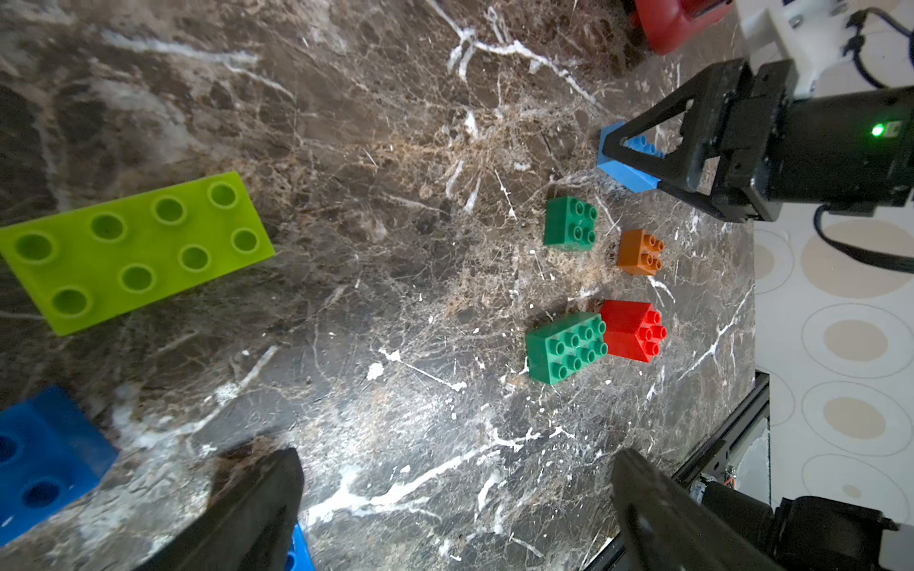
Please state the horizontal and vertical adjustment that aligns the gripper's axis with the lime green brick at (134, 252). left: 4.1 inches; up: 2.0 inches
Teleop check — nudging the hand 1.9 inches forward, would it still be short of the lime green brick at (134, 252)? (Y/N) N
